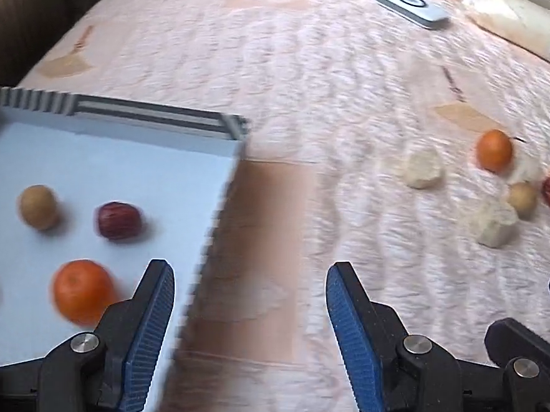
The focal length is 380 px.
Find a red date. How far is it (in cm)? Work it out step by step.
Location: (120, 221)
Edge pixels: (119, 202), (119, 240)
Size in the image = 240 - 202 = 38 px
Actual size ≈ 2.2 cm
Distance = focal length · actual size / size in the image = 380 · 2.2 / 38 = 22.0 cm
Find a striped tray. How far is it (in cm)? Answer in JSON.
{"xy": [22, 134], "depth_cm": 27.0}
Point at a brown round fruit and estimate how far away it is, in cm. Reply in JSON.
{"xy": [36, 204], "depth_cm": 20.3}
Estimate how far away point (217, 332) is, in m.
0.183
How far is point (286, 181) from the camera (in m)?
0.248
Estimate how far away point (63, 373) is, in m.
0.066
